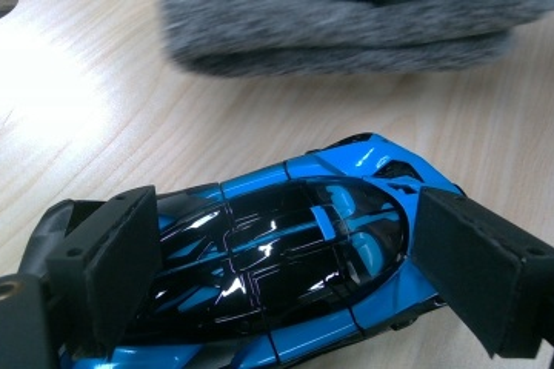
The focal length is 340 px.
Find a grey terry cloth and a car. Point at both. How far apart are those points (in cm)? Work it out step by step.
Grey terry cloth: at (234, 37), depth ≈ 13.0 cm
Car: at (288, 279), depth ≈ 9.8 cm
Gap in the image plane ≈ 8.7 cm
Depth gap = 13.0 − 9.8 = 3.2 cm
Straight-line distance = √(gap in the image plane² + depth gap²) = √(8.7² + 3.2²) = 9.3 cm
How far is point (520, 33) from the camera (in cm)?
20.3
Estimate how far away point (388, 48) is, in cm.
14.6
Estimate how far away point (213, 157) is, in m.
0.156
